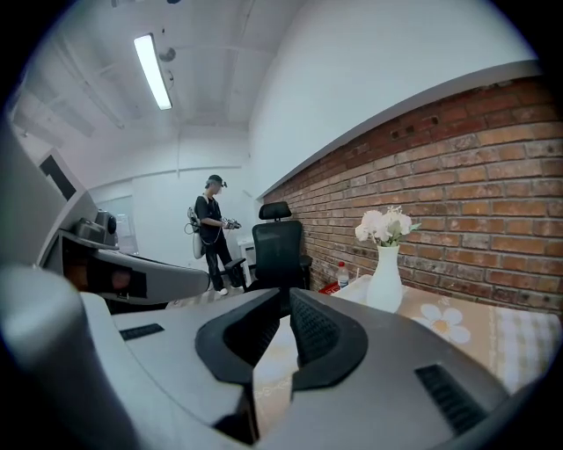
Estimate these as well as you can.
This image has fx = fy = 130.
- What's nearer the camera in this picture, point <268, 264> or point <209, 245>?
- Point <268, 264>
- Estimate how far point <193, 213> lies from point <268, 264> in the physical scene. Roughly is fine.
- Around 1.3 metres
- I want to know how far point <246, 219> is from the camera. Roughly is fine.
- Around 2.6 metres
